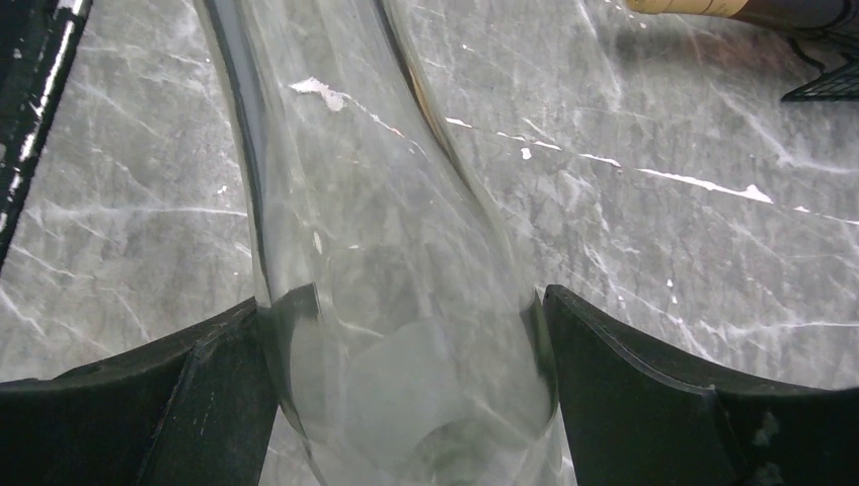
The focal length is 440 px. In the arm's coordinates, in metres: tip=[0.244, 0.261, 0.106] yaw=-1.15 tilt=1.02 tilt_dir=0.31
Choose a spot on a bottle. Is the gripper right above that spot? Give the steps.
Bottle: at (822, 20)
Going straight down, the gripper lands at: (416, 296)
Gap right in the picture ≈ 0.254 m
Gap up in the picture ≈ 0.168 m
Picture right, in the arm's axes = (cos(yaw), sin(yaw)) = (cos(-1.15), sin(-1.15)) = (0.408, -0.913)
Picture up, in the arm's axes = (-sin(yaw), cos(yaw)) = (0.913, 0.408)
Move = gap right × picture right + gap up × picture up = 0.254 × (0.408, -0.913) + 0.168 × (0.913, 0.408) = (0.257, -0.163) m
Goal = tip + move = (0.244, 0.261) + (0.257, -0.163) = (0.501, 0.098) m
Distance to move = √(0.257² + (-0.163)²) = 0.304 m
Lined up (within 0.02 m)? 0.304 ≥ 0.02, so no
